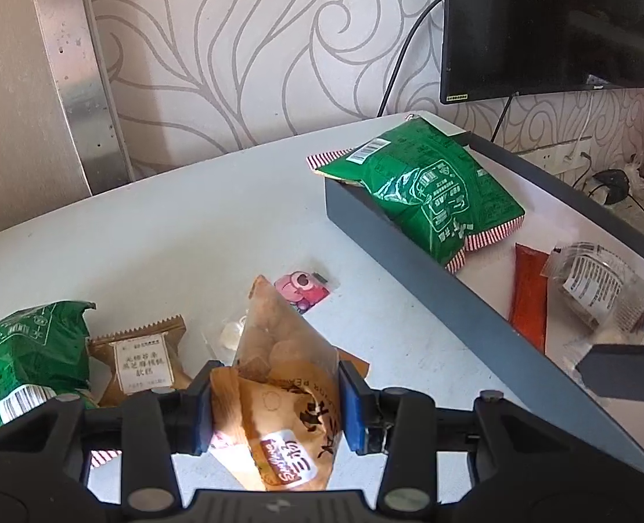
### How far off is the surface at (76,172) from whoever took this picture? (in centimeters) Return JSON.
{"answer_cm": 45.0}

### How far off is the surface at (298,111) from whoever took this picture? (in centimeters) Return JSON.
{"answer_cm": 59.7}

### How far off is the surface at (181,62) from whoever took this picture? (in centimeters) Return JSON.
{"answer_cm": 48.4}

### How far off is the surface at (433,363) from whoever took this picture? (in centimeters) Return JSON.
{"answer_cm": 24.2}

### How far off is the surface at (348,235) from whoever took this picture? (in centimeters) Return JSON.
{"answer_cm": 33.3}

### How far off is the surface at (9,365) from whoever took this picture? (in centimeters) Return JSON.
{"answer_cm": 16.0}

